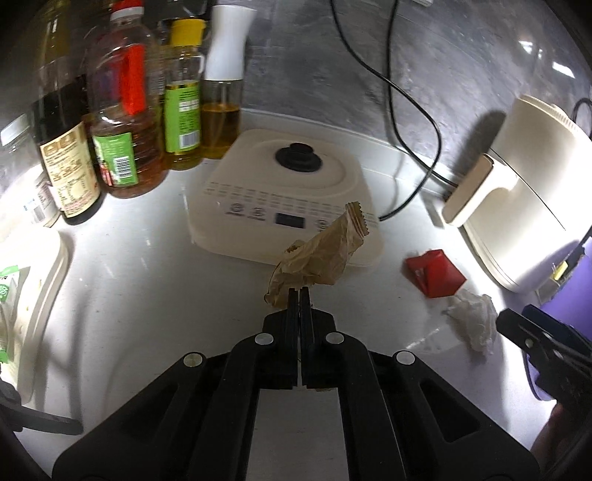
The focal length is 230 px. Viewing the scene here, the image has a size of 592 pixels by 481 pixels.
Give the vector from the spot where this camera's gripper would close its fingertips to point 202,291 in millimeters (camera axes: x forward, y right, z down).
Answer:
(25, -68, 5)

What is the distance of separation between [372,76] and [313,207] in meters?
0.230

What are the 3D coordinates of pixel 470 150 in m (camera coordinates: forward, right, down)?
(0.303, 0.323, -0.161)

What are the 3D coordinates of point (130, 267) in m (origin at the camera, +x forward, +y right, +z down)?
(0.152, -0.136, 0.025)

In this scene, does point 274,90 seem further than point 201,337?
Yes

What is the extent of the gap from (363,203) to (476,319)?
0.569ft

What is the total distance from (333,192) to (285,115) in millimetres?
171

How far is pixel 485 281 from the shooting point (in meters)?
0.227

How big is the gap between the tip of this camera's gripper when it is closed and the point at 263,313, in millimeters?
38

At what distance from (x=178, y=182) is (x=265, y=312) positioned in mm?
183

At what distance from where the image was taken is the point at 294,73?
0.263m

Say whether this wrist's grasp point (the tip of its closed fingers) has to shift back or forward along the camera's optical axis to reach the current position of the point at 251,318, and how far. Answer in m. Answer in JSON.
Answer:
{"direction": "forward", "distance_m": 0.020}

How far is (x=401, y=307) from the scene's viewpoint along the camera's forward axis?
7.11 inches

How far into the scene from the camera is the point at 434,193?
35.9 cm

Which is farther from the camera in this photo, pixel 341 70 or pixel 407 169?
pixel 407 169

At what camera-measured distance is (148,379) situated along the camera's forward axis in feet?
0.332

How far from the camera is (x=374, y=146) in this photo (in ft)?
1.056

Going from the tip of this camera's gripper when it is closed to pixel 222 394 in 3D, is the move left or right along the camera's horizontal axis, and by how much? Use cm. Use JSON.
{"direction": "left", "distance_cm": 2.0}

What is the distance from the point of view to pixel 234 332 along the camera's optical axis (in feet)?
0.462

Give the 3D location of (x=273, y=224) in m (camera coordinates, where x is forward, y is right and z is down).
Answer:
(0.180, -0.017, -0.010)

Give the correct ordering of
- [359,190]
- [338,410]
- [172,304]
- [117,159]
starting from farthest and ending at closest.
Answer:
[359,190]
[117,159]
[172,304]
[338,410]

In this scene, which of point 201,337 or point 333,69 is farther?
point 333,69

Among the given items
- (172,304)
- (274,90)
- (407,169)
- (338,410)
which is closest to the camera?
(338,410)

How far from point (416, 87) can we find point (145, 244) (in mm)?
398

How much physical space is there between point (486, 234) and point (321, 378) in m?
0.317

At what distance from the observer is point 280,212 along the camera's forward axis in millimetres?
190

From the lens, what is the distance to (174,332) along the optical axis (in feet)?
0.424
